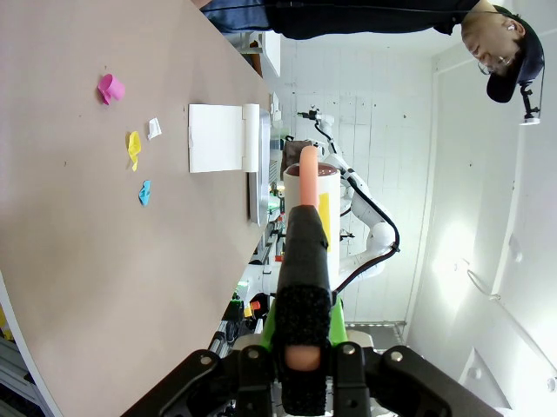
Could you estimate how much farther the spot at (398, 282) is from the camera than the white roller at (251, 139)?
383 centimeters
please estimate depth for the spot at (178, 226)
42 centimeters
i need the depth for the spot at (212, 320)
59 centimeters
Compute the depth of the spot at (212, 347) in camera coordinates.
100 centimeters
